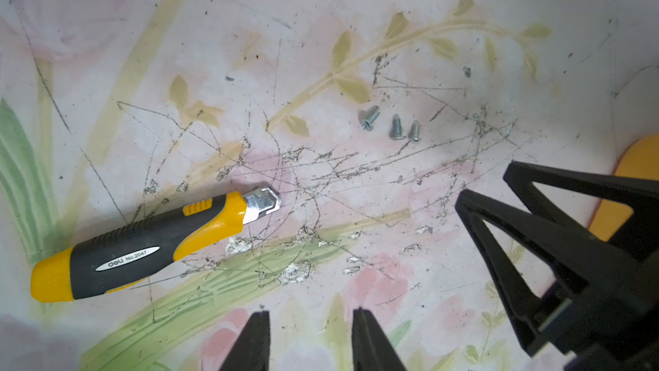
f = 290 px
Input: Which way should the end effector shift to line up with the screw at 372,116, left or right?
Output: Right.
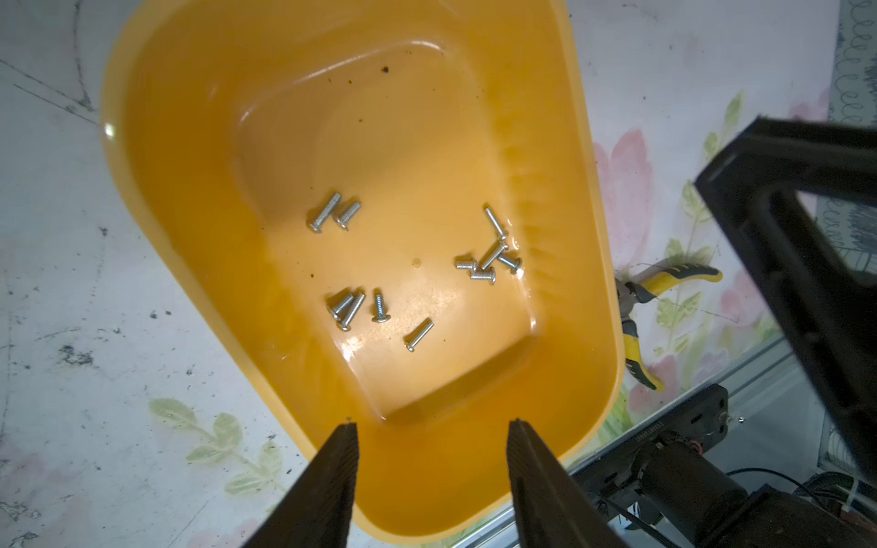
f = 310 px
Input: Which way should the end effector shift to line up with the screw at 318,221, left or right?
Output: Left.
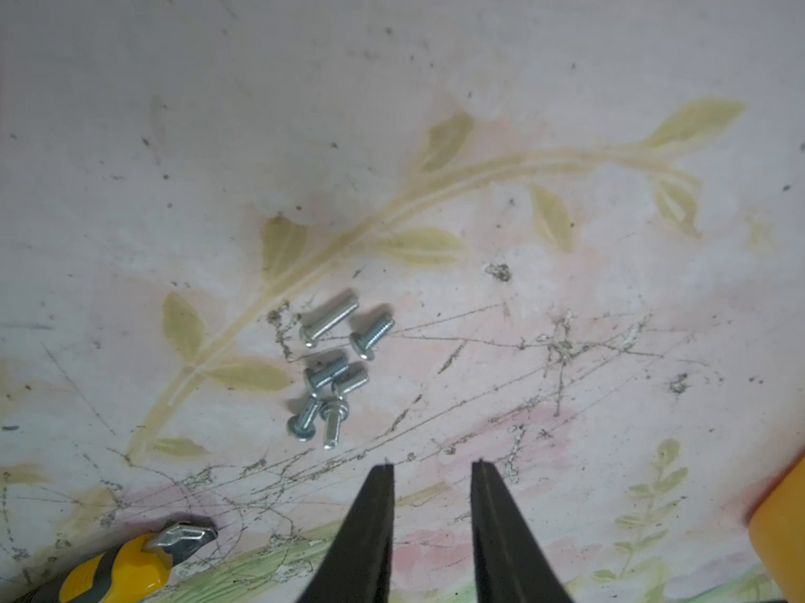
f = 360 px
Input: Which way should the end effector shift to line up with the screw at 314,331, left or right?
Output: Left.
